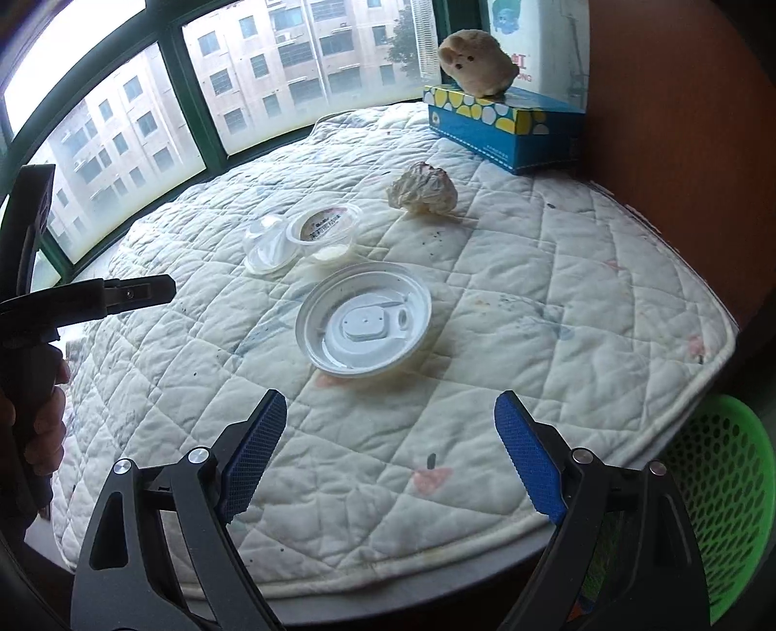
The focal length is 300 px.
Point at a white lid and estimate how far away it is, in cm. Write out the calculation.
Pixel: (364, 318)
Endpoints: (310, 360), (417, 278)
Span in pixels = √((417 − 310)² + (360 − 278)²) = 135 px
Physical span ≈ 9.8 cm
Depth = focal length × physical span / span in pixels = 300 × 9.8 / 135 = 21.8 cm
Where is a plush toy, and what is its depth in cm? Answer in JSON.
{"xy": [470, 66], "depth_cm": 25.0}
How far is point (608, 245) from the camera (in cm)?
22.6
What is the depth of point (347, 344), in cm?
21.0
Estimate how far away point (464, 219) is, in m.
0.278
